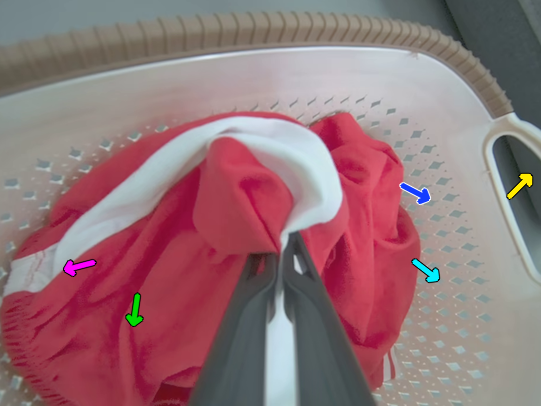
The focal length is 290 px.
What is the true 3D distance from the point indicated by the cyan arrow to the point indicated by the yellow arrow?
around 9.0 inches

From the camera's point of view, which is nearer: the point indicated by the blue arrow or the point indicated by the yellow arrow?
the point indicated by the blue arrow

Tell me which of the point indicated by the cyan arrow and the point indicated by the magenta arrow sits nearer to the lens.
the point indicated by the magenta arrow

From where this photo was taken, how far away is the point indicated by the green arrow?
around 5.0 inches

